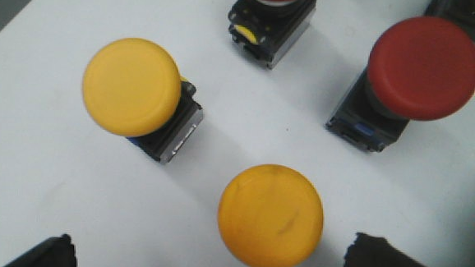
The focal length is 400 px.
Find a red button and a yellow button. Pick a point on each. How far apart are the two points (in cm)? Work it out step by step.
Red button: pixel (421, 67), depth ≈ 14.4 cm
Yellow button: pixel (271, 211), depth ≈ 14.4 cm
Difference across the image ≈ 7.3 cm
Depth difference = 14.4 - 14.4 = 0.0 cm
Distance = √(difference across the image² + depth difference²) = √(7.3² + 0.0²) = 7.3 cm
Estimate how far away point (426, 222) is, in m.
0.210
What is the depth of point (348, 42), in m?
0.223
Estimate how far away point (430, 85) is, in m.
0.143
